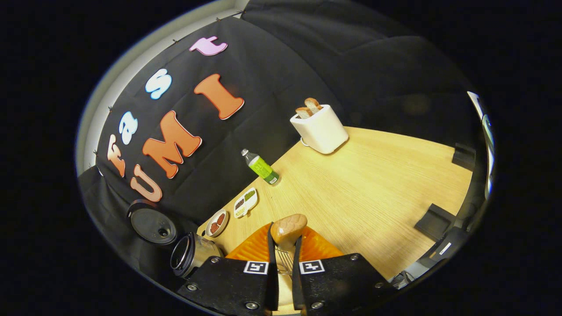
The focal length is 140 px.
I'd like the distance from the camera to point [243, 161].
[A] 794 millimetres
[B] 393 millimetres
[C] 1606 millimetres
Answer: [A] 794 millimetres
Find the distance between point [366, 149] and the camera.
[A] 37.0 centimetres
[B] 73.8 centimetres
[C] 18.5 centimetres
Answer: [A] 37.0 centimetres
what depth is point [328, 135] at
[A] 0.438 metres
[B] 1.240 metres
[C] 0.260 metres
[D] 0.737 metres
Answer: [A] 0.438 metres
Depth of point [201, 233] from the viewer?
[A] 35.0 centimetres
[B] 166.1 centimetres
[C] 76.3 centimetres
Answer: [C] 76.3 centimetres
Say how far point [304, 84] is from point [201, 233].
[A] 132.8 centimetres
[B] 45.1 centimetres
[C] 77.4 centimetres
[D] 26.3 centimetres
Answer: [A] 132.8 centimetres
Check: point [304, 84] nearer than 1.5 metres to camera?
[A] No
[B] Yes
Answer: [B] Yes
